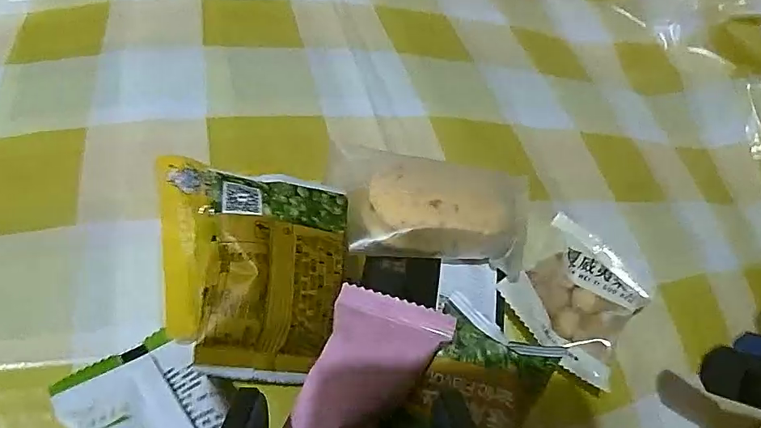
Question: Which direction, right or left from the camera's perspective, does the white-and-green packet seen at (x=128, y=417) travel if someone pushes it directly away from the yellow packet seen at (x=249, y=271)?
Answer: left

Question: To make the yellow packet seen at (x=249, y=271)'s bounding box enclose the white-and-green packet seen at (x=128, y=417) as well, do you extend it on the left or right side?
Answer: left

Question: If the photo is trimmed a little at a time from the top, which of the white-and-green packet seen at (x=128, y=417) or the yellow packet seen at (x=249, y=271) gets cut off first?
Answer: the yellow packet

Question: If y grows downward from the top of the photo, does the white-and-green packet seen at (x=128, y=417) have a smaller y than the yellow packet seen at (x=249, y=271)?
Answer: no

